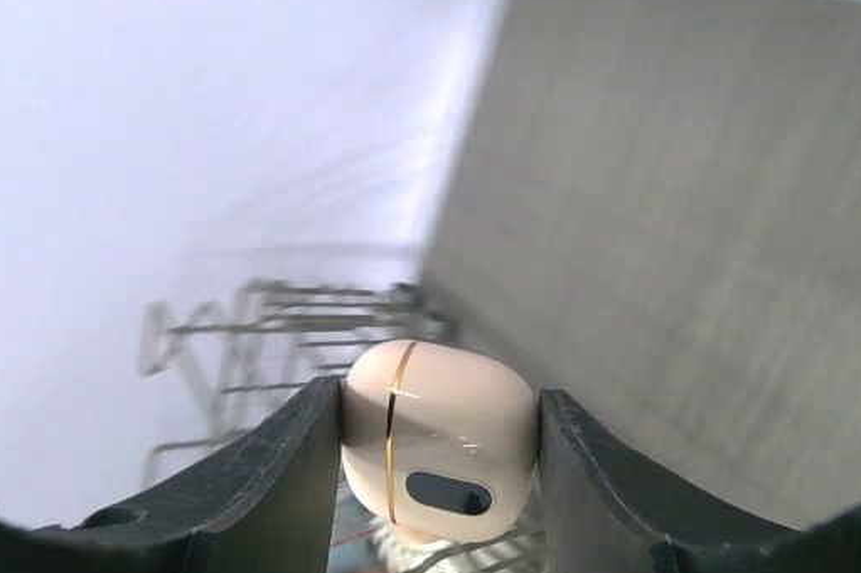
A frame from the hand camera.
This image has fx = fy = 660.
Could a parallel gripper set to 6.4 cm close around the small white plastic earbud at column 440, row 428?
yes
Estimate depth: the small white plastic earbud at column 440, row 428. Give it in centimetres. Leave out the unit.
13
